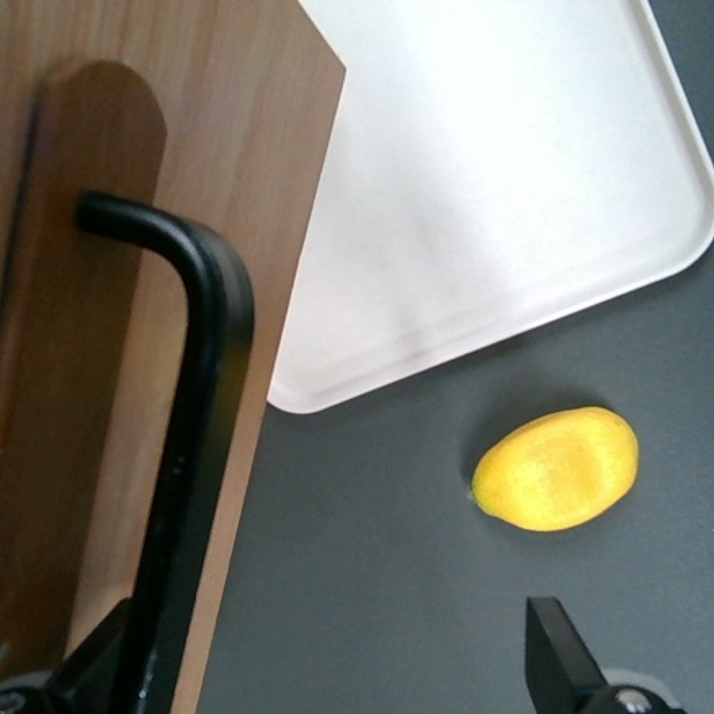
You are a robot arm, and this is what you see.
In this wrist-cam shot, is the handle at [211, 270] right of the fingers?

no

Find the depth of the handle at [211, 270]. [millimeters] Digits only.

101

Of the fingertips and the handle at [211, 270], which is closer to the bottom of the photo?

the fingertips

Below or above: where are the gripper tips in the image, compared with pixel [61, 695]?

above

